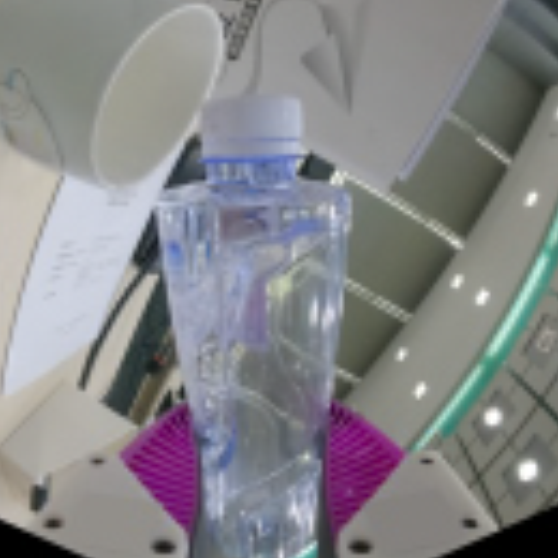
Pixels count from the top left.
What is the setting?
It is an indoor room with ceiling lights.
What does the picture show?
A gripper with magenta ribbed fingers holds a clear plastic bottle with a white cap, with a white cup and papers nearby and a ceiling with lights beyond.
Depth estimate for the white cup located at column 92, row 70, please. Reply in plain English.
0.09 m.
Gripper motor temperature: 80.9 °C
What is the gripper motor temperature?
80.9 °C
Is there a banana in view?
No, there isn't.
